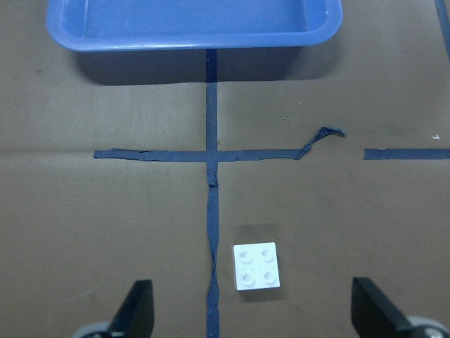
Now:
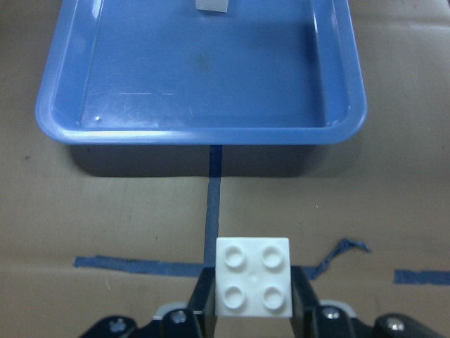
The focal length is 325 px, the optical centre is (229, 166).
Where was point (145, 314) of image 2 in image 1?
[160, 191]
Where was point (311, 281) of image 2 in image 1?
[296, 160]
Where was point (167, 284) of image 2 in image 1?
[176, 169]
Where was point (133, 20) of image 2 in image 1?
out of view
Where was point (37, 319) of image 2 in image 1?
[67, 201]
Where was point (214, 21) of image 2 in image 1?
out of view
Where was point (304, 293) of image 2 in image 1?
on the gripper
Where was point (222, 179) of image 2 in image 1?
[218, 83]
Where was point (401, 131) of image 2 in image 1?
[371, 39]
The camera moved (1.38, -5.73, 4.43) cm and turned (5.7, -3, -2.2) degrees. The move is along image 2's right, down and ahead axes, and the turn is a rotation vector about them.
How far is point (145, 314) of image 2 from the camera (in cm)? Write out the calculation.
Match in image 1: (160, 191)
Lens distortion: small
With the camera's turn undone = (160, 191) rotated by (-5.7, 3, 2.2) degrees = (175, 221)
Disparity in y = 221 − 314 = -93 px
Pixels from centre = 221 − 166 = 55 px
Depth = (focal length × move down − pixels from centre × move ahead) / disparity = (325 × (-5.73) − 55 × 4.43) / (-93) = (-1862.25 − 243.65) / (-93) = -2105.9 / (-93) = 22.6 cm
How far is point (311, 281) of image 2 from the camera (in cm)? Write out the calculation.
Match in image 1: (296, 160)
Lens distortion: small
With the camera's turn undone = (296, 160) rotated by (-5.7, 3, 2.2) degrees = (314, 195)
Disparity in y = 195 − 281 = -86 px
Pixels from centre = 195 − 166 = 29 px
Depth = (focal length × move down − pixels from centre × move ahead) / disparity = (325 × (-5.73) − 29 × 4.43) / (-86) = (-1862.25 − 128.47) / (-86) = -1990.72 / (-86) = 23.1 cm
